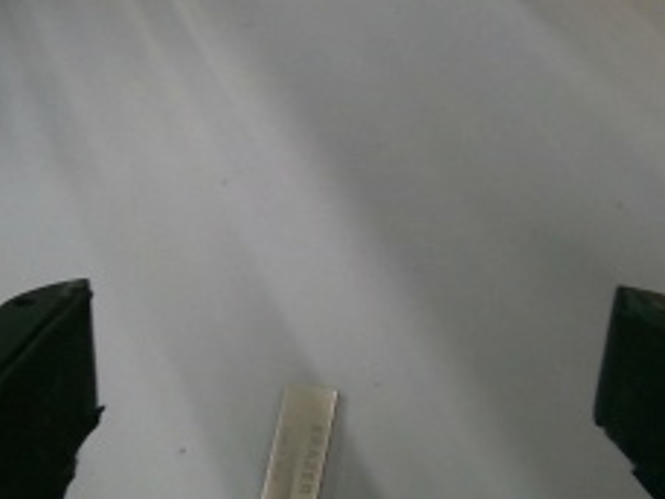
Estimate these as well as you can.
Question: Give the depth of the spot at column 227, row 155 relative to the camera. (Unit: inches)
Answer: about 7 inches

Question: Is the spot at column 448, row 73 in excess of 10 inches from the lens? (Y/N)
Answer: N

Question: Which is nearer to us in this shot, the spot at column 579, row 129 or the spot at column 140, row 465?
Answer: the spot at column 140, row 465

